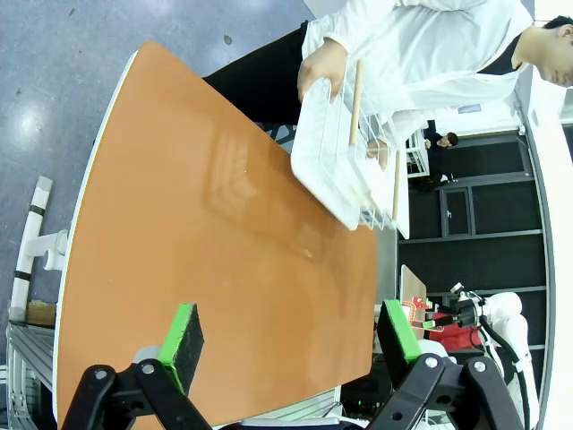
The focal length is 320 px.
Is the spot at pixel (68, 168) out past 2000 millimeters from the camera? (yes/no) No
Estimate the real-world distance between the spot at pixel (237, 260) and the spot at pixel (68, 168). 954 millimeters
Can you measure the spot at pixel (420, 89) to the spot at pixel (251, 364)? 756 millimeters
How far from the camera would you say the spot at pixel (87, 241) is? 342 millimeters
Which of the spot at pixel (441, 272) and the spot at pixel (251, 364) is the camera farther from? The spot at pixel (441, 272)
